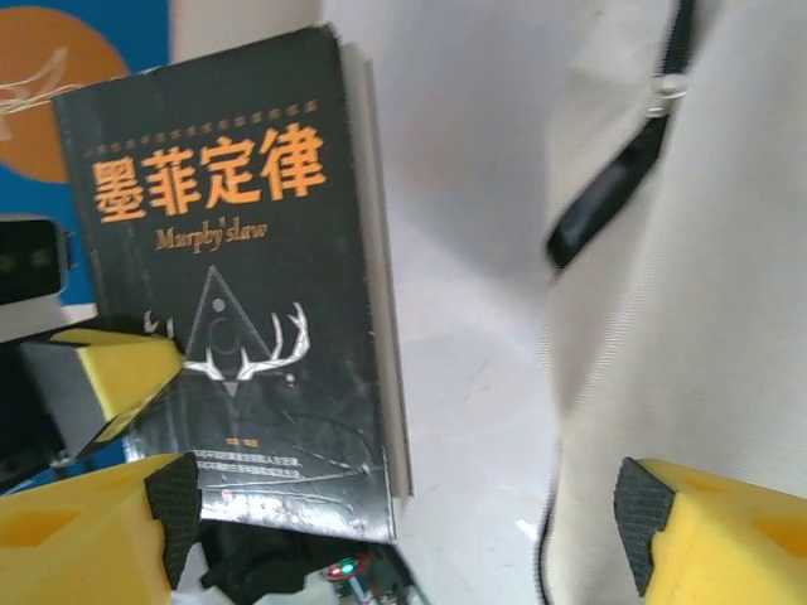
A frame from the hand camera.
[request] In the camera's view, shifting the gripper which way, right or left, would narrow the sideways gap to the black book? Return JSON.
[reply] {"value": "left"}
[request] Would the black book appear on the left or right if this photo were shown mirrored? Return JSON.
[reply] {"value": "right"}
